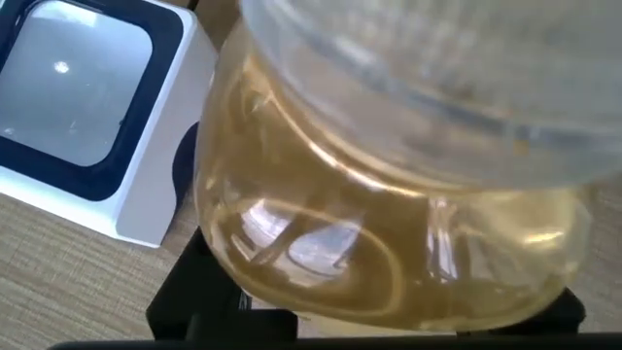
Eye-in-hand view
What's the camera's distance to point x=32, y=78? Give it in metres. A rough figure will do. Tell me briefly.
Roughly 0.14 m from the viewpoint.
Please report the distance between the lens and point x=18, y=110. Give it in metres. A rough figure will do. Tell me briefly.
0.14 m from the camera.
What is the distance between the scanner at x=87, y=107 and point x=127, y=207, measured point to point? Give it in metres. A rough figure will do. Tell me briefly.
approx 0.05 m
